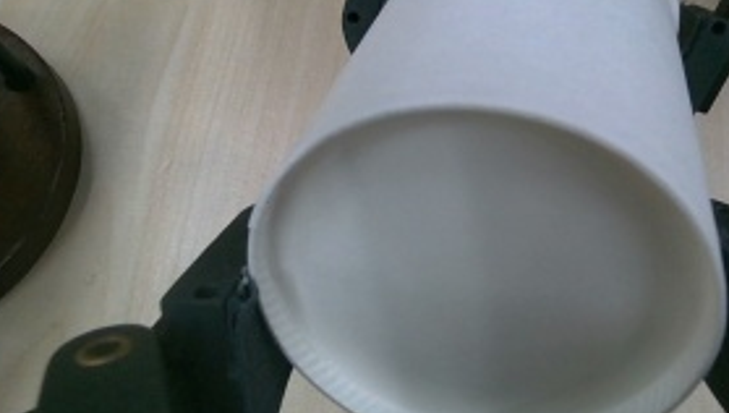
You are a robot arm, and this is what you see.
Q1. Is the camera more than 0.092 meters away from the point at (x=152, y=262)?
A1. Yes.

